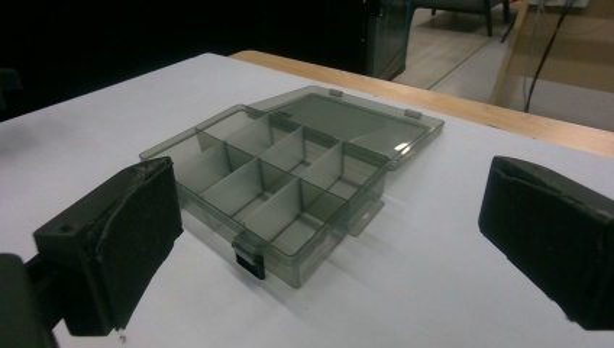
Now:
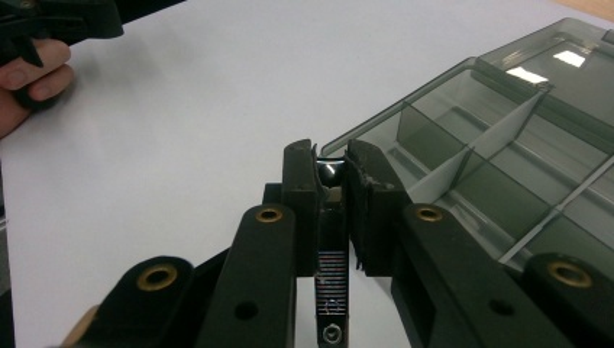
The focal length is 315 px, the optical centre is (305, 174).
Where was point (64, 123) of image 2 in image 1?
out of view
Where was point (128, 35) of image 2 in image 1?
[15, 125]
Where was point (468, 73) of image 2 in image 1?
[242, 113]
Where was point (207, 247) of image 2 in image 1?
hidden
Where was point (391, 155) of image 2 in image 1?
[201, 164]
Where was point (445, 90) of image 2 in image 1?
[226, 122]
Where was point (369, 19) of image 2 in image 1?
[202, 97]
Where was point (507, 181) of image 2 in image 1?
[242, 153]
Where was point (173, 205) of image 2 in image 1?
[41, 215]
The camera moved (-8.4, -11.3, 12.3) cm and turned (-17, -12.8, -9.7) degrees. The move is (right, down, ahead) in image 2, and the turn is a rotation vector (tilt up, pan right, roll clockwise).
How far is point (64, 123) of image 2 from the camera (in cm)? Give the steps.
Match in image 1: out of view, so can't triangulate
Estimated depth ≈ 27.2 cm
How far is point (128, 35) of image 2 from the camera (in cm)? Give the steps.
Match in image 1: (15, 125)
Lens distortion: small
Without the rotation = (15, 125) rotated by (17, 12.8, 9.7) degrees = (120, -4)
Shift in y = -4 - 35 = -39 px
Pixels from centre = -4 - 174 = -178 px
Depth = (focal length · move down - pixels from centre · move ahead) / shift = (315 · (-11.3) - (-178) · 12.3) / (-39) = (-3559.5 - (-2189.4)) / (-39) = -1370.1 / (-39) = 35.1 cm
